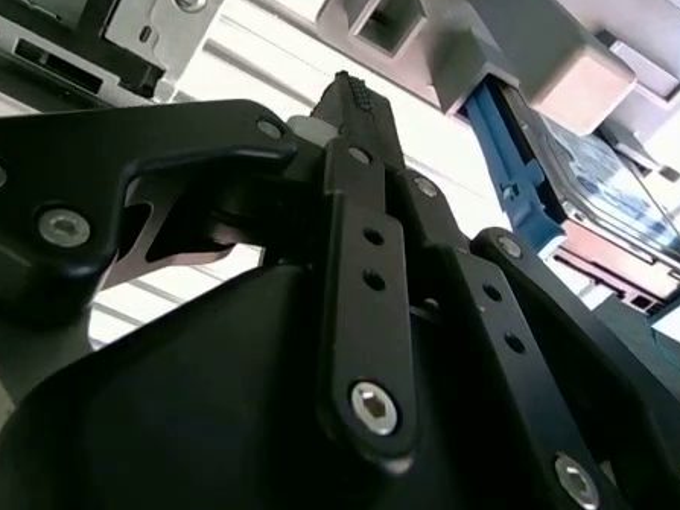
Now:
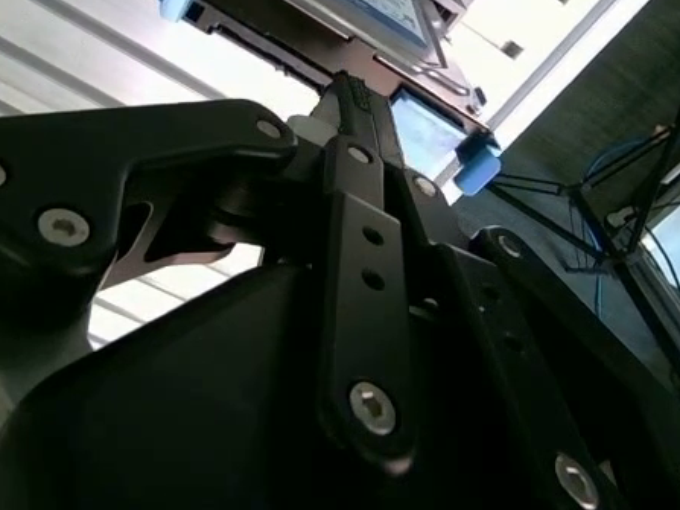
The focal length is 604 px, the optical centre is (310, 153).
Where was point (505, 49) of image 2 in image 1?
[668, 175]
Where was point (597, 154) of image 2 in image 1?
hidden
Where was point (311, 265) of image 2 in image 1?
on the gripper
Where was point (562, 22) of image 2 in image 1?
out of view
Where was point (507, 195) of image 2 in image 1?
hidden
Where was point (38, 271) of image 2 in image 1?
on the gripper
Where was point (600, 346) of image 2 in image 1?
on the gripper
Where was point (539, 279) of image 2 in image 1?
on the gripper
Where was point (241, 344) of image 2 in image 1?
on the gripper
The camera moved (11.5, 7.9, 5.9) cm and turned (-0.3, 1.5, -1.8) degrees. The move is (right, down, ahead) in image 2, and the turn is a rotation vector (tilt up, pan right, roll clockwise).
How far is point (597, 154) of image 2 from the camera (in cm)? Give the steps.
Same point in image 1: hidden, so can't triangulate
Estimated depth ≈ 132.6 cm
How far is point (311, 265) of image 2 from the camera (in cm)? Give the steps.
Same point in image 1: it moves with the camera, so can't triangulate
Estimated depth ≈ 9.3 cm
